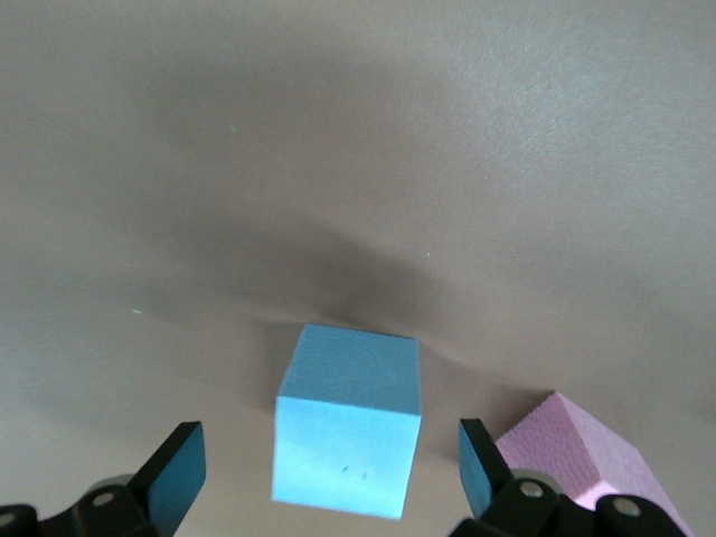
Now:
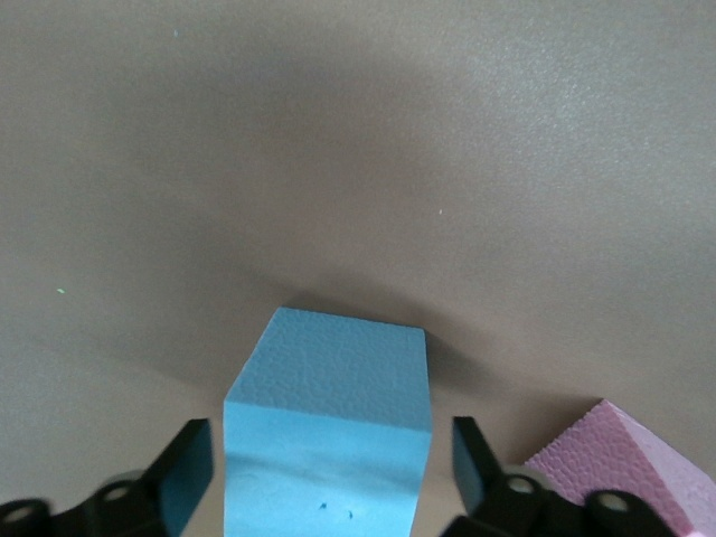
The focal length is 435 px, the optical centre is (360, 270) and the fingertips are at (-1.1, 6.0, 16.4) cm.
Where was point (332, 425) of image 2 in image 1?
[352, 412]
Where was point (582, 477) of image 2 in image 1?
[535, 449]
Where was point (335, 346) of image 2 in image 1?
[351, 354]
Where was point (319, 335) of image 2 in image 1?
[339, 345]
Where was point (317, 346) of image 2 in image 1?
[338, 354]
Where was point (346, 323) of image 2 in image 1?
[358, 336]
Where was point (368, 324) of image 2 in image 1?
[375, 337]
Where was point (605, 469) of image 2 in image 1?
[552, 443]
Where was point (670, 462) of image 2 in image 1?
[601, 437]
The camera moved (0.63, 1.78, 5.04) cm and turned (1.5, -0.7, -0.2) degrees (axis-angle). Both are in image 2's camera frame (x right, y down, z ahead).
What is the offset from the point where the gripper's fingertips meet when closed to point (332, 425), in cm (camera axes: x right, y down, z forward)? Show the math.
Same point in image 1: (352, 412)
Lens distortion: small
With the camera's turn undone = (352, 412) rotated by (-1.5, 0.7, 0.2) degrees = (357, 425)
Disparity in x = 357 - 332 = 25 px
Pixels from centre = 357 - 360 = -3 px
Depth = (focal length * move right - pixels from centre * move ahead) / disparity = (435 * 0.63 - (-3) * 5.04) / 25 = (274.05 - (-15.12)) / 25 = 289.17 / 25 = 11.6 cm
Right of the camera = (x - centre x) * depth / focal length = (332 - 360) * 11.6 / 435 = -0.7 cm
Down from the camera = (y - centre y) * depth / focal length = (425 - 270) * 11.6 / 435 = 4.1 cm
Offset = (right, down, depth) - fingertips = (-0.7, 4.1, 11.6) - (-1.1, 6.0, 16.4) = (0.4, -1.9, -4.8) cm
Is that point where the fingertips would close? no
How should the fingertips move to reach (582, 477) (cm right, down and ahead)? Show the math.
Same point in image 1: (535, 449)
Lens distortion: small
With the camera's turn undone = (535, 449) rotated by (-1.5, 0.7, 0.2) degrees = (543, 464)
Disparity in x = 543 - 582 = -39 px
Pixels from centre = 543 - 360 = 183 px
Depth = (focal length * move right - pixels from centre * move ahead) / disparity = (435 * 0.63 - 183 * 5.04) / (-39) = (274.05 - 922.32) / (-39) = -648.27 / (-39) = 16.6 cm
Right of the camera ≈ 8.6 cm
Down from the camera ≈ 8.0 cm
Offset = (right, down, depth) - fingertips = (8.6, 8.0, 16.6) - (-1.1, 6.0, 16.4) = (9.7, 2.0, 0.2) cm
Is that point where the fingertips would close? no
